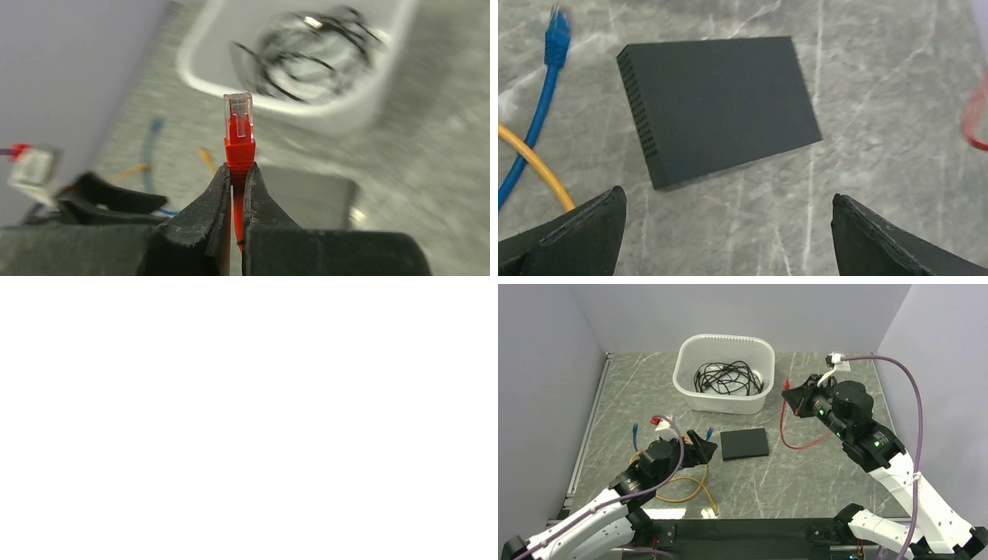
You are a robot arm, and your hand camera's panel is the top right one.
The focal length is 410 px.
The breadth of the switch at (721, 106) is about 9.8 cm.
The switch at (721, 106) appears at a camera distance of 31.1 cm.
